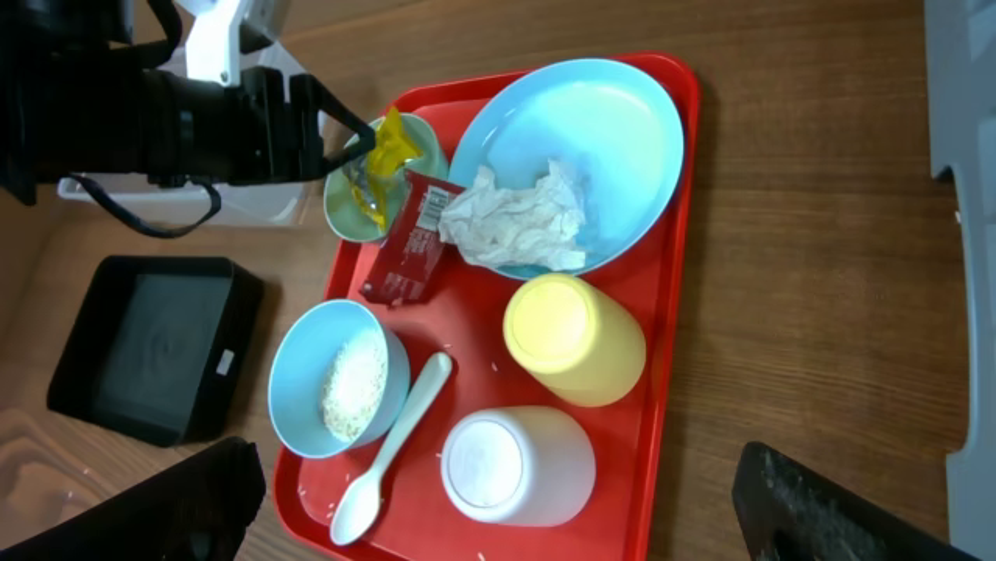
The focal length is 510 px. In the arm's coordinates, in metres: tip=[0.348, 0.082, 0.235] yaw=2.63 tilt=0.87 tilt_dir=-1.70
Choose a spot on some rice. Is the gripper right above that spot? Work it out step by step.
Rice: at (358, 373)
Going straight down, the gripper lands at: (658, 469)
Gap right in the image ≈ -0.229 m
Gap up in the image ≈ 0.073 m
Image right, in the arm's axes = (cos(yaw), sin(yaw)) = (cos(2.63), sin(2.63)) = (-0.872, 0.490)
Image up, in the arm's axes = (-sin(yaw), cos(yaw)) = (-0.490, -0.872)
Move = gap right × image right + gap up × image up = -0.229 × (-0.872, 0.490) + 0.073 × (-0.490, -0.872) = (0.164, -0.176) m
Target = tip + move = (0.348, 0.082) + (0.164, -0.176) = (0.512, -0.094) m
Distance to move = √(0.164² + (-0.176)²) = 0.241 m
Lined up (within 0.02 m)? 0.241 ≥ 0.02, so no
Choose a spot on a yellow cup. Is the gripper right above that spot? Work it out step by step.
Yellow cup: at (576, 342)
Going straight down, the gripper lands at: (658, 469)
Gap right in the image ≈ -0.025 m
Gap up in the image ≈ 0.063 m
Image right, in the arm's axes = (cos(yaw), sin(yaw)) = (cos(2.63), sin(2.63)) = (-0.872, 0.490)
Image up, in the arm's axes = (-sin(yaw), cos(yaw)) = (-0.490, -0.872)
Move = gap right × image right + gap up × image up = -0.025 × (-0.872, 0.490) + 0.063 × (-0.490, -0.872) = (-0.009, -0.067) m
Target = tip + move = (0.348, 0.082) + (-0.009, -0.067) = (0.339, 0.015) m
Distance to move = √((-0.009)² + (-0.067)²) = 0.068 m
Lined up (within 0.02 m)? 0.068 ≥ 0.02, so no
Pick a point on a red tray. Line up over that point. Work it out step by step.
Red tray: at (424, 532)
Going straight down, the gripper lands at: (658, 469)
Gap right in the image ≈ -0.167 m
Gap up in the image ≈ -0.042 m
Image right, in the arm's axes = (cos(yaw), sin(yaw)) = (cos(2.63), sin(2.63)) = (-0.872, 0.490)
Image up, in the arm's axes = (-sin(yaw), cos(yaw)) = (-0.490, -0.872)
Move = gap right × image right + gap up × image up = -0.167 × (-0.872, 0.490) + (-0.042) × (-0.490, -0.872) = (0.166, -0.045) m
Target = tip + move = (0.348, 0.082) + (0.166, -0.045) = (0.514, 0.037) m
Distance to move = √(0.166² + (-0.045)²) = 0.172 m
Already lined up (within 0.02 m)? 0.172 ≥ 0.02, so no
